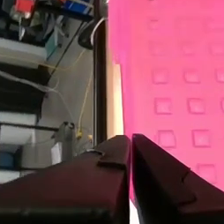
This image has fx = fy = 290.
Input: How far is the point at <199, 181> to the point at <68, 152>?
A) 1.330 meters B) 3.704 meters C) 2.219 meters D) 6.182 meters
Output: B
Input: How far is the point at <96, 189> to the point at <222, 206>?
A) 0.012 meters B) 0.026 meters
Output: B
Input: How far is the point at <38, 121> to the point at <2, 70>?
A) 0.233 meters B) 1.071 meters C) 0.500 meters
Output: B
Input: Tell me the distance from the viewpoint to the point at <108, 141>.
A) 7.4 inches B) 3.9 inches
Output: B
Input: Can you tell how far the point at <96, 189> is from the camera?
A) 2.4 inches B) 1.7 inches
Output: A
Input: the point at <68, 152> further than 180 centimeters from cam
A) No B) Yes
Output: B
